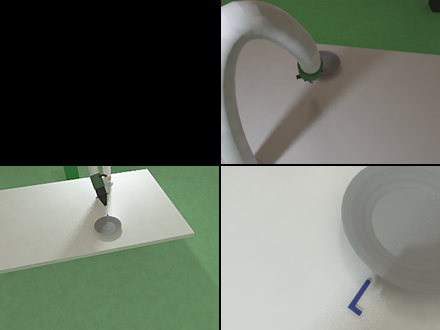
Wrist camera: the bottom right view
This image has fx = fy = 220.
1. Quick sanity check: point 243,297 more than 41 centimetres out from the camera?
no
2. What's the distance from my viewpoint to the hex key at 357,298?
8.0 inches
